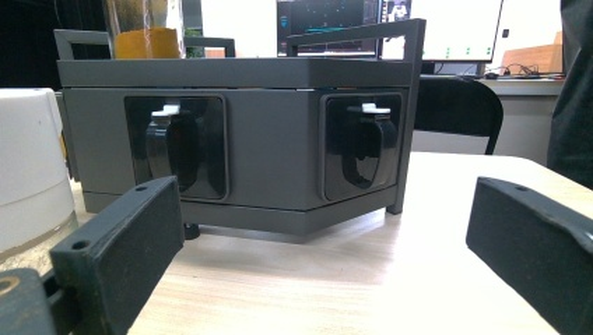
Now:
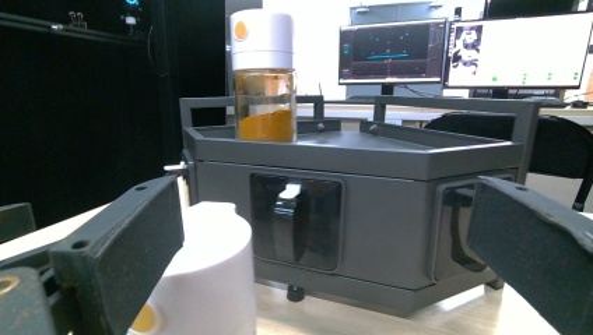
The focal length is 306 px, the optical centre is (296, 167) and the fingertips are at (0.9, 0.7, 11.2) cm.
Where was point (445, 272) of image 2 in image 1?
[336, 191]
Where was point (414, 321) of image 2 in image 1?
[310, 246]
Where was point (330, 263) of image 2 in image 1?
[219, 191]
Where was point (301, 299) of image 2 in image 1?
[196, 236]
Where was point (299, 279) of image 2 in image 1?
[191, 214]
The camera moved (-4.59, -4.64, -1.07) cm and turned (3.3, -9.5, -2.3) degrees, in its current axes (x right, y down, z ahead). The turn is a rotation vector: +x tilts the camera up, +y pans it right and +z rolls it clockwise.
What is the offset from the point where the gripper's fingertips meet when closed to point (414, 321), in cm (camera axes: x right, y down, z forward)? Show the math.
In image 1: (310, 246)
Lens distortion: small
Without the rotation = (310, 246) rotated by (-3.3, 9.5, 2.3) degrees = (359, 269)
Shift in x = 359 - 414 = -55 px
Pixels from centre = 359 - 296 = 63 px
Depth = (focal length * move right - pixels from centre * move ahead) / shift = (306 * (-4.59) - 63 * (-1.07)) / (-55) = (-1404.54 - (-67.41)) / (-55) = -1337.13 / (-55) = 24.3 cm
Right of the camera: about 9.5 cm
Down from the camera: about 12.5 cm
Offset = (right, down, depth) - fingertips = (9.5, 12.5, 24.3) - (0.9, 0.7, 11.2) = (8.6, 11.8, 13.1) cm
Between the fingers? no
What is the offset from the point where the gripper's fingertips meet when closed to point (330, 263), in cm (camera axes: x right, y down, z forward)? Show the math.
In image 1: (219, 191)
Lens distortion: small
Without the rotation = (219, 191) rotated by (-3.3, 9.5, 2.3) degrees = (270, 206)
Shift in x = 270 - 330 = -60 px
Pixels from centre = 270 - 296 = -26 px
Depth = (focal length * move right - pixels from centre * move ahead) / shift = (306 * (-4.59) - (-26) * (-1.07)) / (-60) = (-1404.54 - 27.82) / (-60) = -1432.36 / (-60) = 23.9 cm
Right of the camera = (x - centre x) * depth / focal length = (330 - 296) * 23.9 / 306 = 2.7 cm
Down from the camera = (y - centre y) * depth / focal length = (263 - 167) * 23.9 / 306 = 7.5 cm
Offset = (right, down, depth) - fingertips = (2.7, 7.5, 23.9) - (0.9, 0.7, 11.2) = (1.8, 6.8, 12.7) cm
Between the fingers? no
